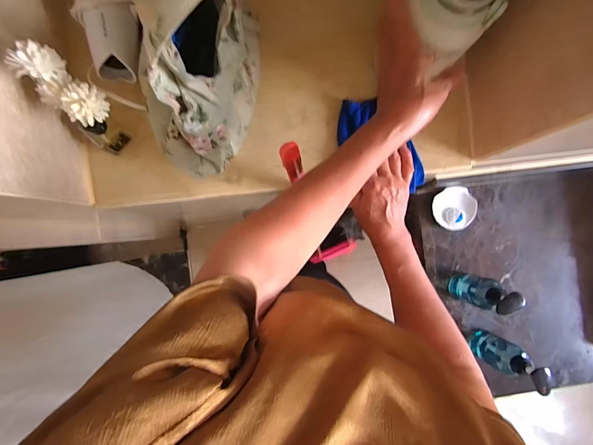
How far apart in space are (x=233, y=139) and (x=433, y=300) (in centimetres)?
35.4

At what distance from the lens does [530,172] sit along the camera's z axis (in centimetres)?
65.1

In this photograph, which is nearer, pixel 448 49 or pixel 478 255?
pixel 448 49

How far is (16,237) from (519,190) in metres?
0.968

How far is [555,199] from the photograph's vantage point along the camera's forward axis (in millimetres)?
657

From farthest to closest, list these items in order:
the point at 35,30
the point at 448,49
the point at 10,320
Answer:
the point at 10,320
the point at 35,30
the point at 448,49

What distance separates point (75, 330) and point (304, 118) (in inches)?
25.53

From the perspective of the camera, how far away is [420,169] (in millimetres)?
462

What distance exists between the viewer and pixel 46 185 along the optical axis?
14.42 inches

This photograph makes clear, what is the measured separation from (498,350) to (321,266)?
2.344 ft

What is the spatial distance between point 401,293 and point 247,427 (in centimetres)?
31.7

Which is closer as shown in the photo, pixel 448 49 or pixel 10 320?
pixel 448 49

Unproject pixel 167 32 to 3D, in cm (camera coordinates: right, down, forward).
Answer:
(-9.8, -14.4, 24.6)

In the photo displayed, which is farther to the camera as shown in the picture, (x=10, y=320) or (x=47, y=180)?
(x=10, y=320)

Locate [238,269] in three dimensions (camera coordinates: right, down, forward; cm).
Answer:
(-5.2, 4.4, 27.9)

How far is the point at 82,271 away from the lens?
708mm

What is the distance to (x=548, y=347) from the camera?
0.624 m

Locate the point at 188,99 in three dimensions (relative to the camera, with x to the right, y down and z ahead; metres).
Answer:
(-0.115, -0.132, 0.343)

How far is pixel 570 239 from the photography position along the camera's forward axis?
669 mm

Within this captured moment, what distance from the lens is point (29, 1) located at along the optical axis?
378mm

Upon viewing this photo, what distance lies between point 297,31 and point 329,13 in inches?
2.05

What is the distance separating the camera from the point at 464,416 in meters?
0.230

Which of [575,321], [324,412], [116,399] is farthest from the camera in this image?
[575,321]
